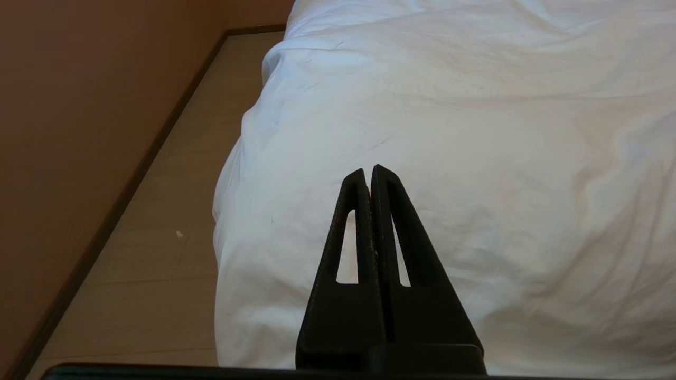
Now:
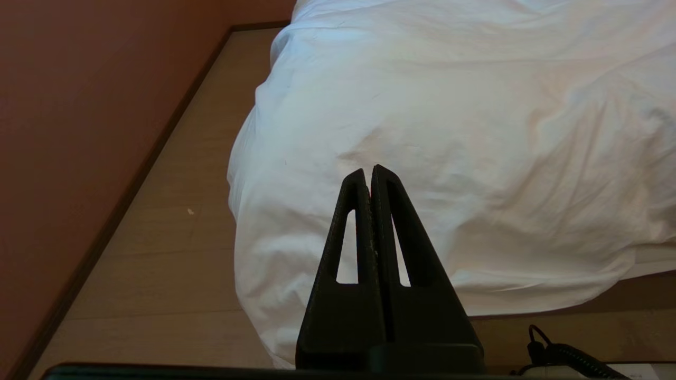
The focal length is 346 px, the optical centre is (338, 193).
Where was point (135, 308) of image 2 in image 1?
[117, 344]
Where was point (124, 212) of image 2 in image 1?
[109, 234]
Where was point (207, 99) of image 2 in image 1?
[200, 109]
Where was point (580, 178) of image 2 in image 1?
[643, 259]
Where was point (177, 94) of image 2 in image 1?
[168, 103]
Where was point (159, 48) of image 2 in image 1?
[148, 56]
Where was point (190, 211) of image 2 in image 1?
[179, 233]
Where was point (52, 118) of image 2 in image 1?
[26, 137]
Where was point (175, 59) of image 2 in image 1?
[166, 67]
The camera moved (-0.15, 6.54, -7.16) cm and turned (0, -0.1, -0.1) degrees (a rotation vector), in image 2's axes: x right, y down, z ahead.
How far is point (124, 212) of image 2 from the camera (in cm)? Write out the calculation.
Same point in image 1: (109, 234)
Lens distortion: small
Without the rotation = (109, 234) rotated by (0, 0.1, 0.1) degrees = (110, 234)
Parallax in y = 234 − 212 = 22 px
Pixels from centre = 234 − 193 = 41 px
Depth = (focal length × move down − pixels from centre × move ahead) / parallax = (346 × 6.54 − 41 × (-7.16)) / 22 = (2262.84 − (-293.56)) / 22 = 2556.4 / 22 = 116.2 cm
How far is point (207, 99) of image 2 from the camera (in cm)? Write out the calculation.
Same point in image 1: (200, 109)
Lens distortion: small
Without the rotation = (200, 109) rotated by (0, 0.1, 0.1) degrees = (201, 109)
Parallax in y = 109 − 99 = 10 px
Pixels from centre = 109 − 193 = -84 px
Depth = (focal length × move down − pixels from centre × move ahead) / parallax = (346 × 6.54 − (-84) × (-7.16)) / 10 = (2262.84 − 601.44) / 10 = 1661.4 / 10 = 166.1 cm
